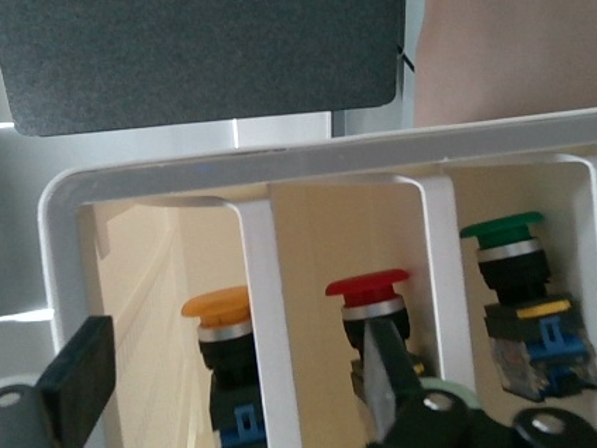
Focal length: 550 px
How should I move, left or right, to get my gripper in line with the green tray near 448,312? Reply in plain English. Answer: There isn't a green tray in this view.
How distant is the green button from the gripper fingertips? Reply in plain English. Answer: The fingertips are 0.14 metres from the green button.
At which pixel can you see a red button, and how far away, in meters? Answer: 369,300, 0.24 metres
